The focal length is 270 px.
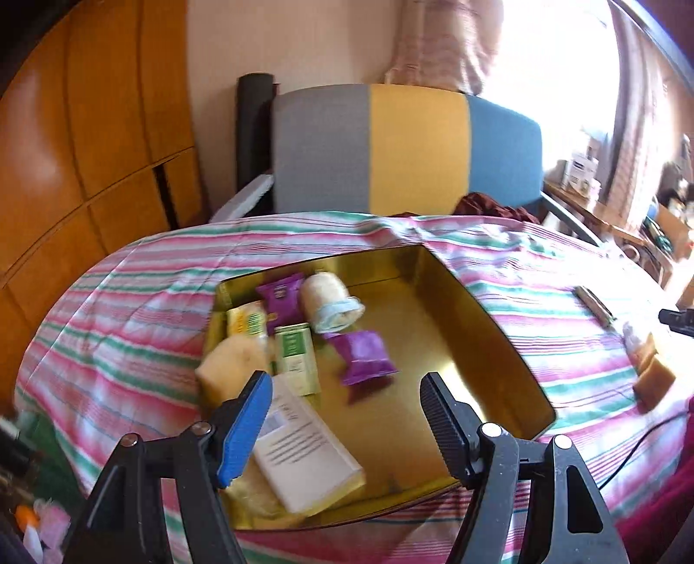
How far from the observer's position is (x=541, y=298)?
34.5 centimetres

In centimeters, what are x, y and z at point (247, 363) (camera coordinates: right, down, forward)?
(-7.8, 4.8, 20.0)

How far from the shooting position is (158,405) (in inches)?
8.96

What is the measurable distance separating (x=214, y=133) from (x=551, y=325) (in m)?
1.50

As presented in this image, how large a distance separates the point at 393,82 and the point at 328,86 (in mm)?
302

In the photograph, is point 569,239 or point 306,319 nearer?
point 306,319

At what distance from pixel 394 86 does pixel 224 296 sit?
97.6cm

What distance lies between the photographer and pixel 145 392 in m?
0.24

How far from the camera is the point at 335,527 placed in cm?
14.9

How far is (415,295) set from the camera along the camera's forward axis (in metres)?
0.35

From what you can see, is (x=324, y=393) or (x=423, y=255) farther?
(x=423, y=255)

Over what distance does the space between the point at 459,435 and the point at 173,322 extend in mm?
383

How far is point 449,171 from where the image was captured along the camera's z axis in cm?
85.7

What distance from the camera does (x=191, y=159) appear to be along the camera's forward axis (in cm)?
102.8

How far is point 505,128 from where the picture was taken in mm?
745

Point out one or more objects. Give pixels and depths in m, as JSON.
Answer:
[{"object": "sponge", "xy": [229, 369], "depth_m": 0.191}, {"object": "bandage roll", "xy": [329, 299], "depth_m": 0.289}, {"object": "green box", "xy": [295, 352], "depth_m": 0.245}, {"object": "gold tin", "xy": [495, 331], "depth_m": 0.234}, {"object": "white box", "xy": [303, 447], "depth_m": 0.153}]

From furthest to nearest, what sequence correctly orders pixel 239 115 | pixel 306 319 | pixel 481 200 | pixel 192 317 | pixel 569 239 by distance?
pixel 239 115, pixel 481 200, pixel 569 239, pixel 192 317, pixel 306 319

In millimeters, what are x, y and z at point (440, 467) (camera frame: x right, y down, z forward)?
(81, 138, 184)
